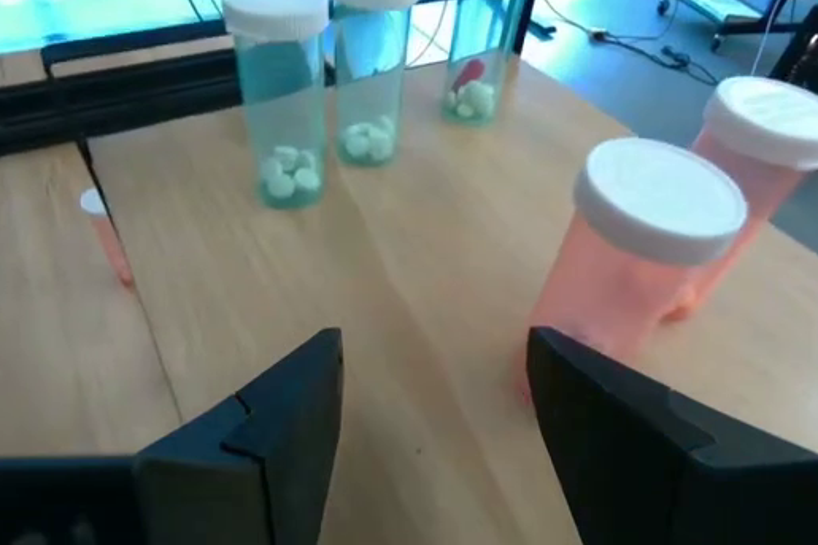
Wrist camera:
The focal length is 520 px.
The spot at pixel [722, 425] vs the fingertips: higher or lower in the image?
lower
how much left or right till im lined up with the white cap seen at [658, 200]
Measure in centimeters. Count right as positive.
3.2
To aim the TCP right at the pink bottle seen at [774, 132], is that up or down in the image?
up
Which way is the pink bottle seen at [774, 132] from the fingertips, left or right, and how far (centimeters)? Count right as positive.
6.5
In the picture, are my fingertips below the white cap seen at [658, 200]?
yes
